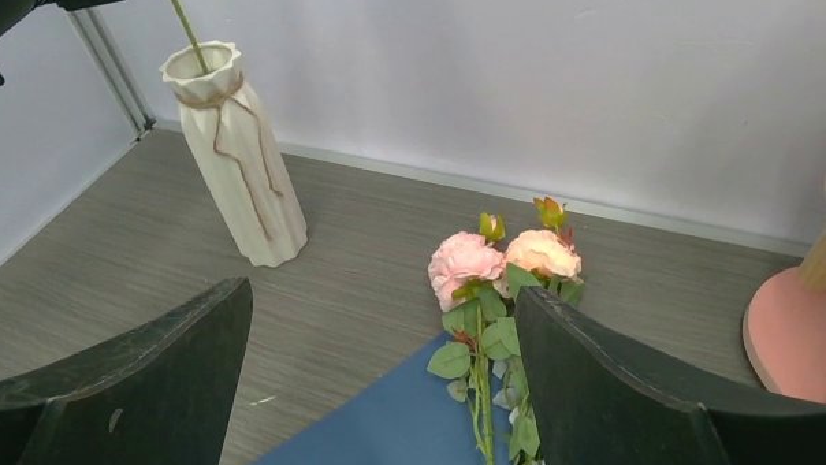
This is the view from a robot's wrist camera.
<question>To center the gripper on the pink rose at (462, 259), go left or right?
a: left
b: right</question>
<answer>b</answer>
<question>Robot, is the twine at (216, 101) under 80 centimetres from your finger tips?
a: Yes
b: No</question>
<answer>a</answer>
<question>Along the line the hand is pointing, how far ahead of the fingertips does the vase at (226, 126) lie?
a: 29.3 centimetres
b: 53.1 centimetres</question>
<answer>a</answer>
